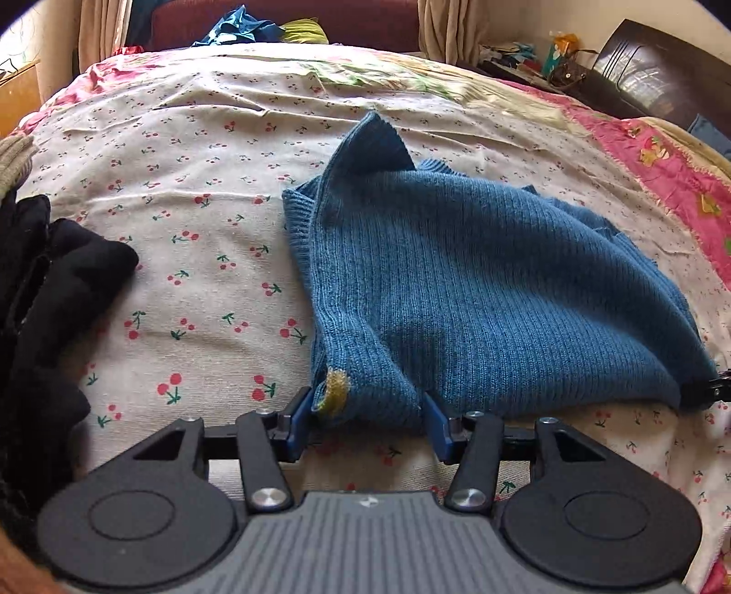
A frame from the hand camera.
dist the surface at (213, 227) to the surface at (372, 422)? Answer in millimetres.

165 mm.

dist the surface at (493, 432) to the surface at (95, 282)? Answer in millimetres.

192 mm.

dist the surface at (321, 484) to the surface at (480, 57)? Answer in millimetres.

2094 mm.

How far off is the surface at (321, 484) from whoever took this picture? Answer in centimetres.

12.9 cm.

